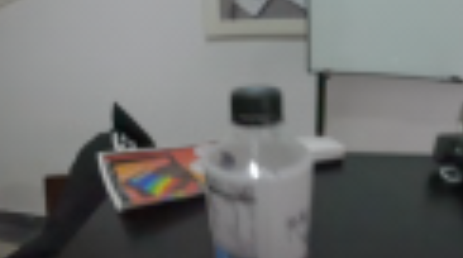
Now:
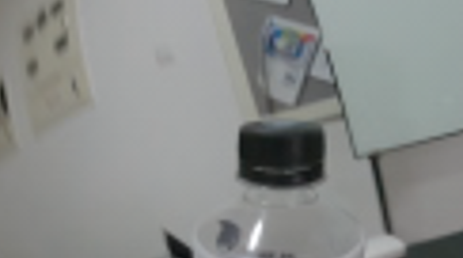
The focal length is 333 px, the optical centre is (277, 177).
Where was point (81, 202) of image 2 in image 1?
[24, 79]
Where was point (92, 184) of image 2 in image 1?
[40, 60]
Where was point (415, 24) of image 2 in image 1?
out of view
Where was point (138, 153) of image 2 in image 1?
[92, 35]
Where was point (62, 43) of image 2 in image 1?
out of view
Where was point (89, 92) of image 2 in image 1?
out of view
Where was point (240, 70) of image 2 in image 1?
out of view
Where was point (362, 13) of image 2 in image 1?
out of view
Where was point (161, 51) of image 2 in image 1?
out of view
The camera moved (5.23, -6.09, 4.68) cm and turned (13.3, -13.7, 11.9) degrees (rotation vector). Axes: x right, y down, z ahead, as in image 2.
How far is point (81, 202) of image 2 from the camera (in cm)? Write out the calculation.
Same point in image 1: (24, 79)
Lens distortion: too large to triangulate
Depth by eye ≈ 157.0 cm
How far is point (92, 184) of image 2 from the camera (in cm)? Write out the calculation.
Same point in image 1: (40, 60)
Lens distortion: too large to triangulate
Depth by eye ≈ 152.1 cm
